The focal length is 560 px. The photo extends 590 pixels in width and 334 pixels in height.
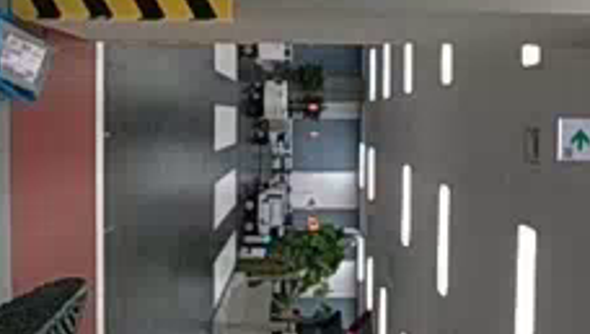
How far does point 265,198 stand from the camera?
9876 mm

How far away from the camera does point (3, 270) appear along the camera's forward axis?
2.081m

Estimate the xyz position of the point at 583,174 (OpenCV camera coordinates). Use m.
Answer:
(1.690, 0.044, 3.223)

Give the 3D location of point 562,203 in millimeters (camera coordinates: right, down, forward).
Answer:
(1698, 228, 3506)

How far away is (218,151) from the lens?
7.068 m

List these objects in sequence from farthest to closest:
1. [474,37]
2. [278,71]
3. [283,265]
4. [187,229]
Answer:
[278,71] → [283,265] → [187,229] → [474,37]

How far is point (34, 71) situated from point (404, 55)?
7.598 meters

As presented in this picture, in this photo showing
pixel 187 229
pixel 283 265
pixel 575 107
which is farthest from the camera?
pixel 283 265

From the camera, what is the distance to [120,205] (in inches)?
133.97

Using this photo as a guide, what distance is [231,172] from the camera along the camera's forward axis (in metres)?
8.107

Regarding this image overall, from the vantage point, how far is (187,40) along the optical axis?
2.581m

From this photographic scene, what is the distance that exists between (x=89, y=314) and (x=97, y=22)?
1.586 meters

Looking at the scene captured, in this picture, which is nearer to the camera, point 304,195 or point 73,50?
point 73,50

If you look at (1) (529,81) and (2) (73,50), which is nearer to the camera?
(2) (73,50)

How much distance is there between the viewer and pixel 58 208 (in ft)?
8.415

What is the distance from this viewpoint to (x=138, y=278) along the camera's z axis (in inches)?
151.25

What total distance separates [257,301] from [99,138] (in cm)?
719.6

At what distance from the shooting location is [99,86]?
9.833ft

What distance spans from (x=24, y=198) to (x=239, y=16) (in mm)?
1109

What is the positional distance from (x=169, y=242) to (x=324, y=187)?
761.2 cm

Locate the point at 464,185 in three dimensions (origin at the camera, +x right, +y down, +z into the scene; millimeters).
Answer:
(1744, 181, 5726)

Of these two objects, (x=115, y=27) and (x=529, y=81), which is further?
(x=529, y=81)

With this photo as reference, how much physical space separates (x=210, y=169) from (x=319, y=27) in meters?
4.424
